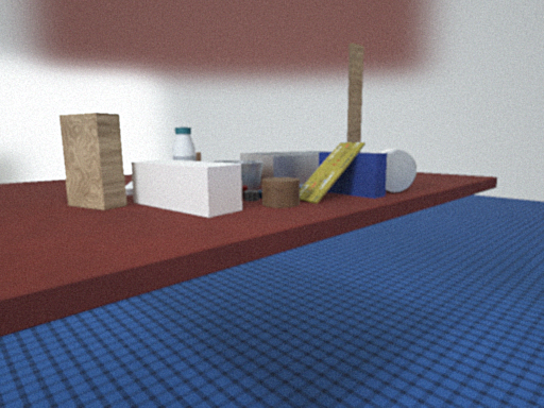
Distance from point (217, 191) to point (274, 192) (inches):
3.9 inches
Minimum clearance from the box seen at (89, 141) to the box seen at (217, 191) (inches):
0.9 inches
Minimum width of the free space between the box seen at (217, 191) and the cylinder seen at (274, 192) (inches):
1.8 inches
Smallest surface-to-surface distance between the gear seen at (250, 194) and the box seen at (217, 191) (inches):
2.6 inches
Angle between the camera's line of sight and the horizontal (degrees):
10°
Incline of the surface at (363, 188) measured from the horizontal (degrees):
90°
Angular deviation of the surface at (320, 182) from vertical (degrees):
55°
